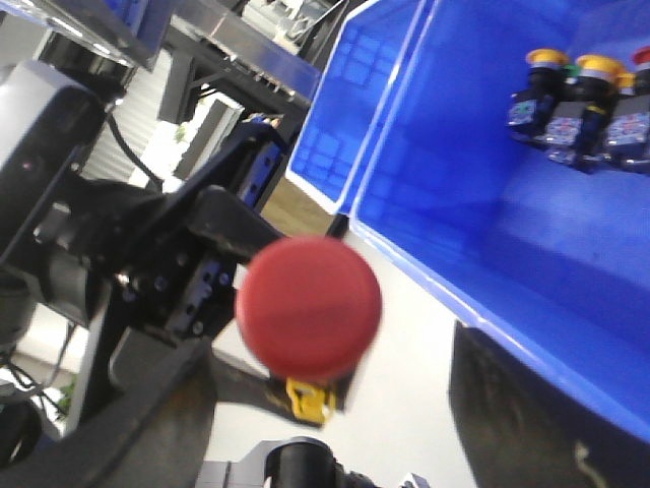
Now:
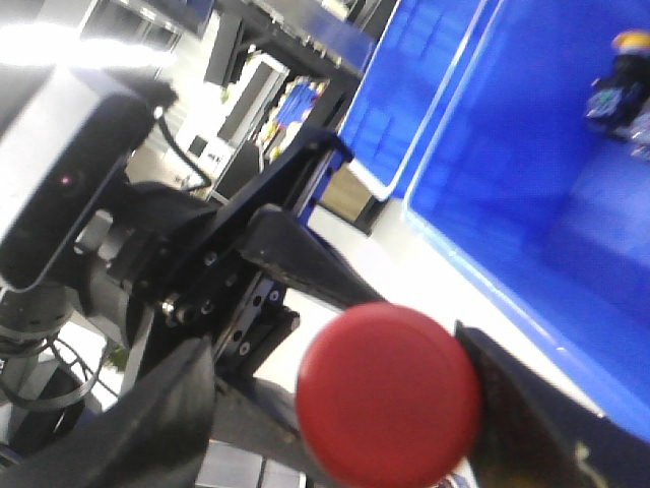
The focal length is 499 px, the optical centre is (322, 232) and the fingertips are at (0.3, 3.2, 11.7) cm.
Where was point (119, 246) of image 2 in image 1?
[76, 230]
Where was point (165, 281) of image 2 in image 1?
[120, 257]
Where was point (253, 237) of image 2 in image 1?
[199, 213]
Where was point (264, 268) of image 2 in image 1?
[210, 241]
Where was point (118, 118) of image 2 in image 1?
[72, 109]
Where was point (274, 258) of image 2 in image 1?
[218, 229]
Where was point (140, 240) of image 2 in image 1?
[95, 221]
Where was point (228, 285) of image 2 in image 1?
[179, 264]
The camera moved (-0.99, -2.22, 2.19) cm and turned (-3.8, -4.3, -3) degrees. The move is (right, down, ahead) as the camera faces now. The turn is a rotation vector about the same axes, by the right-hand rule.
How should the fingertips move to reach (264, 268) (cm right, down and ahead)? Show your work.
Match in image 1: (210, 241)
Lens distortion: small
With the camera's turn undone = (210, 241) rotated by (3.8, 4.3, 3) degrees = (249, 203)
Disparity in y = 203 − 268 = -65 px
Pixels from centre = 203 − 232 = -29 px
Depth = (focal length × move down − pixels from centre × move ahead) / disparity = (499 × (-2.22) − (-29) × 2.19) / (-65) = (-1107.78 − (-63.51)) / (-65) = -1044.27 / (-65) = 16.1 cm
Right of the camera = (x − centre x) × depth / focal length = (264 − 322) × 16.1 / 499 = -1.9 cm
Down from the camera = (y − centre y) × depth / focal length = (268 − 232) × 16.1 / 499 = 1.2 cm
Offset = (right, down, depth) − fingertips = (-1.9, 1.2, 16.1) − (0.3, 3.2, 11.7) = (-2.2, -2.0, 4.4) cm
Between the fingers? no
